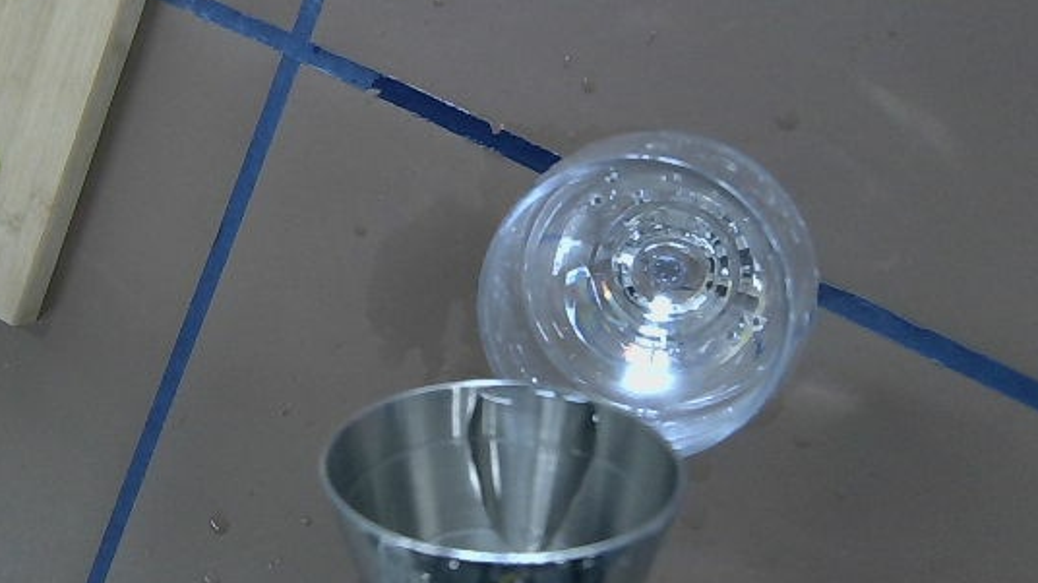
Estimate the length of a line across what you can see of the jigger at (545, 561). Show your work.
True size ≈ 6.1 cm
Edges: (355, 561), (649, 561)
Apparent size = 649 − 355 = 294 px
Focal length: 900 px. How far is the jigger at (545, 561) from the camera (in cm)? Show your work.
Distance from the camera = focal length × true size / apparent size = 900 × 6.1 / 294 = 18.7 cm
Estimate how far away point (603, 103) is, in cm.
37.3
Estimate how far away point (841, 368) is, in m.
0.35
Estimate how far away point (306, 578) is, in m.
0.44
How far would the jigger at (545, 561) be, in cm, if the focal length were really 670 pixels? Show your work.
Distance from the camera = focal length × true size / apparent size = 670 × 6.1 / 294 = 13.9 cm
